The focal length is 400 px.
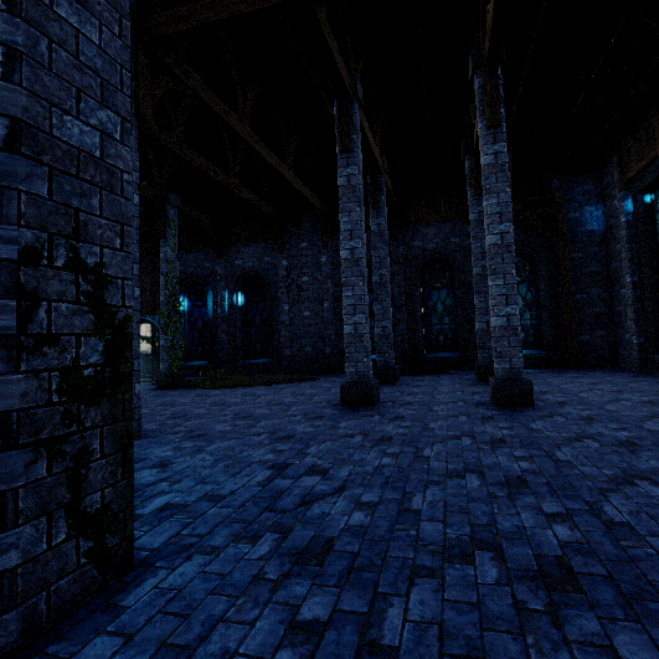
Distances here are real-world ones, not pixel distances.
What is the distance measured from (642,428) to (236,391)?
32.6 feet

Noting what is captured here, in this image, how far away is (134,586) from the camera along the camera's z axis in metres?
2.54

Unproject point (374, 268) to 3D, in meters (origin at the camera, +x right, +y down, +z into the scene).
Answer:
(1.43, -1.95, 12.42)

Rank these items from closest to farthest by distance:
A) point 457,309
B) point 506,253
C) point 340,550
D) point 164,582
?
1. point 164,582
2. point 340,550
3. point 506,253
4. point 457,309

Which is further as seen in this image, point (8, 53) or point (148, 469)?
point (148, 469)

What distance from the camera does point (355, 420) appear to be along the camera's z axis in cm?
710

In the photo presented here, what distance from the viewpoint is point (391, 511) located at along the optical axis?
333 cm

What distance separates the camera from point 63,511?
228 centimetres

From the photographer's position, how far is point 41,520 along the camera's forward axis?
216 centimetres

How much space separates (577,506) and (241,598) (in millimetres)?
2645

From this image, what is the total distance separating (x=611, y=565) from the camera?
240cm

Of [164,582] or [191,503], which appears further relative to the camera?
[191,503]

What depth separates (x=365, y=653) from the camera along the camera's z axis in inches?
74.2

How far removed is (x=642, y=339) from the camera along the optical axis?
469 inches

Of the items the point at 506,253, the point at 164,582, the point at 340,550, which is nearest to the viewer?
the point at 164,582

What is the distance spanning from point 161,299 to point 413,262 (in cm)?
963

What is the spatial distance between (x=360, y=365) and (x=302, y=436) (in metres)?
2.68

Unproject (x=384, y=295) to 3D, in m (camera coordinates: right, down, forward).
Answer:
(1.73, -1.07, 12.30)

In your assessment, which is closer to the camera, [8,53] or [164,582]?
[8,53]

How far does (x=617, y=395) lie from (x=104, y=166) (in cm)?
965

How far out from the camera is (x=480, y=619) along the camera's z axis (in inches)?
80.1

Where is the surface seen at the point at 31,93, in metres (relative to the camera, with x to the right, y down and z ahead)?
(-1.59, -1.27, 2.14)

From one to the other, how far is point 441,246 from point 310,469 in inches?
500
